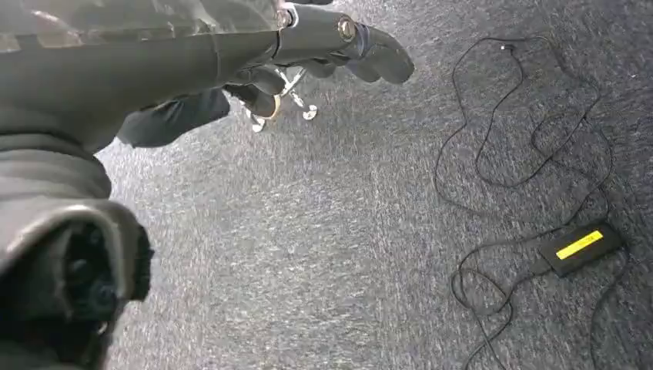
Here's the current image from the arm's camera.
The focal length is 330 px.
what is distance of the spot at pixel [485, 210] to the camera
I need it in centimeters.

67.4 centimeters from the camera.

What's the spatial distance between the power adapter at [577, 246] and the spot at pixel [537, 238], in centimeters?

The distance is about 6.6 centimeters.

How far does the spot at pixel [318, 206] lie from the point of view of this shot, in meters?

It's about 0.886 meters away.

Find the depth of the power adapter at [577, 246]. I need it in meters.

It's about 0.554 meters away.

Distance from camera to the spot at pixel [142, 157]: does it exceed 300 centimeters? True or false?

False.

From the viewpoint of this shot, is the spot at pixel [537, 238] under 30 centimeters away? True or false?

False.

